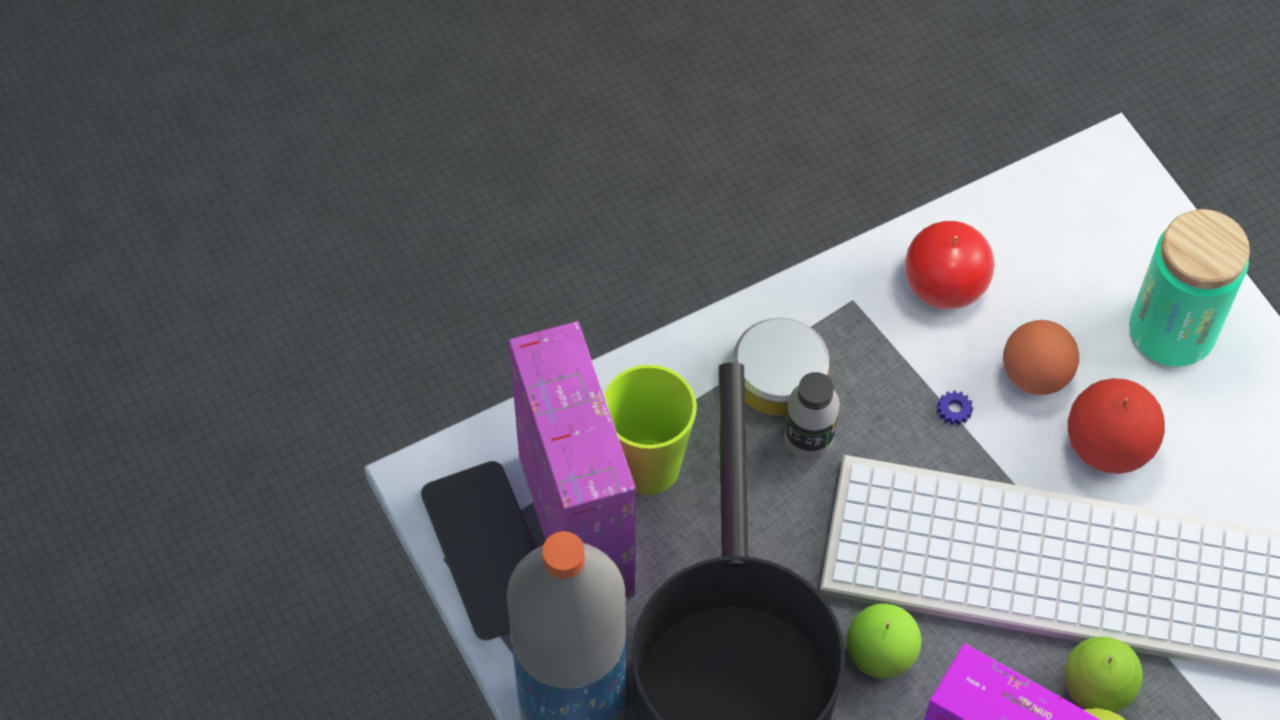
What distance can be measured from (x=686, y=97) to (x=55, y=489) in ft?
3.29

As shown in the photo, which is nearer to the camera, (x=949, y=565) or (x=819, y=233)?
(x=949, y=565)

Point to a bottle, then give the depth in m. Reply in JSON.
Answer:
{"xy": [568, 632], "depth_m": 1.743}

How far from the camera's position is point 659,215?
320.4 cm

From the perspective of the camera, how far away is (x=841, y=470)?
2.07 metres

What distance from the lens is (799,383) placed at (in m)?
2.02

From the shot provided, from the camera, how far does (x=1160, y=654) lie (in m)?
2.00

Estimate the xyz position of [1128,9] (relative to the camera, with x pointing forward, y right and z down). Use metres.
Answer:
(3.376, 0.691, -0.496)

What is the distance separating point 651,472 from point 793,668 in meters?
0.20

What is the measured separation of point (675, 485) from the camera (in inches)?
81.73

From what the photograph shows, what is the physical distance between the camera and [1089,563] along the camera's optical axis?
202.4cm

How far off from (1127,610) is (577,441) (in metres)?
0.50

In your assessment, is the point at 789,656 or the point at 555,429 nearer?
the point at 555,429

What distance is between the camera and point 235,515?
9.790 feet

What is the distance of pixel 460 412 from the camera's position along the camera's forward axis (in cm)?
305.6

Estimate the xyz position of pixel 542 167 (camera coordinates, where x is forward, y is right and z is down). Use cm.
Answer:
(324.0, -13.2, -26.2)

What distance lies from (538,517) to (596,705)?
240mm

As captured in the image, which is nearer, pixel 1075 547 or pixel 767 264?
pixel 1075 547

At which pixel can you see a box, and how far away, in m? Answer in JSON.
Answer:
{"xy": [572, 446], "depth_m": 1.860}
